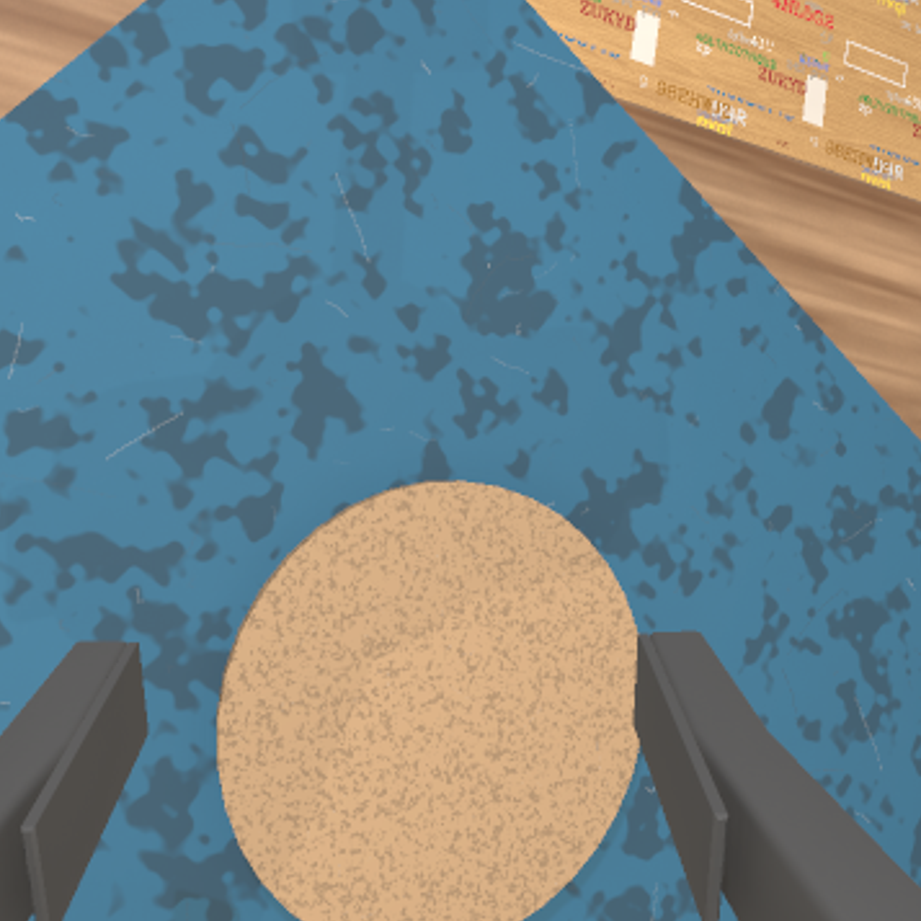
[request] Up-down offset from the TCP line to the coaster at (429, 718), per the wrist camera? Reply in plain English.
[reply] Estimate: 40 mm down.
[request] how far in front of the tool tip is the coaster at (429, 718), along the approach
Reply in plain English.
[reply] 42 mm from the fingertips.
[request] The point at (114, 29) — how far ahead of the fingertips along the approach axis? Reply in plain English.
[reply] Still 76 mm.
